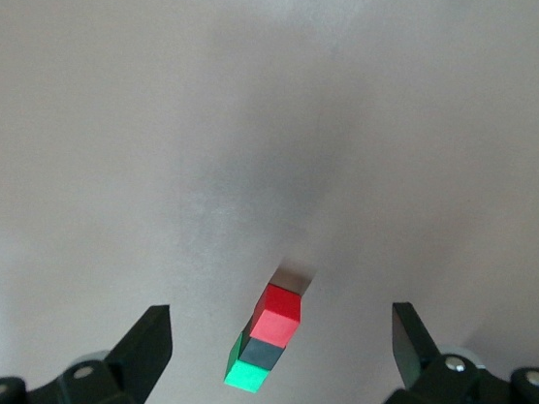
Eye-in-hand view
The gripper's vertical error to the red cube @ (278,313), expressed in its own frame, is 84mm down.
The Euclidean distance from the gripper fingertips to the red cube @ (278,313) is 180mm.
